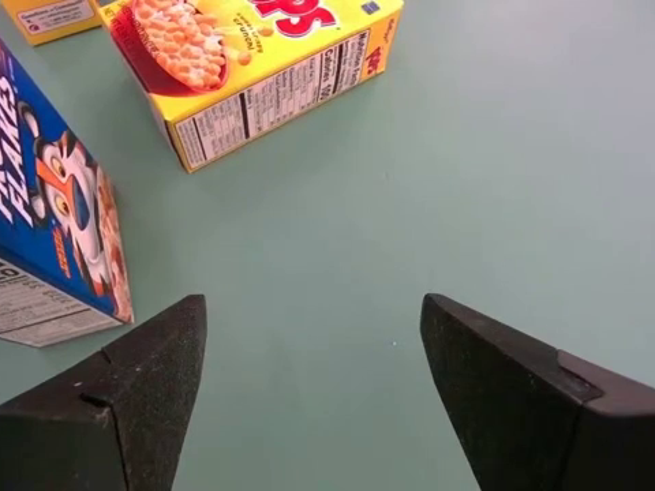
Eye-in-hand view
How far off is the spot at column 21, row 435 from whoever took this picture? Tell me briefly.
Maybe 4.0 cm.
How far off is the spot at column 601, row 243 from whoever took this picture? Tell me briefly.
Maybe 21.1 cm.
How far off is the spot at column 557, row 89 from whoever took this picture? Tell me briefly.
Maybe 24.3 cm.
How far off is the spot at column 599, row 115 from whoever took this picture? Tell me briefly.
Maybe 23.8 cm.
How far off is the spot at column 98, row 311 from whoever took this picture? Tell me briefly.
Maybe 15.3 cm.
How far off is the spot at column 602, row 205 from whoever took this picture? Tell me briefly.
Maybe 21.8 cm.
What's the camera's distance to the spot at column 269, row 359? Tell me briefly.
18.1 cm, roughly.
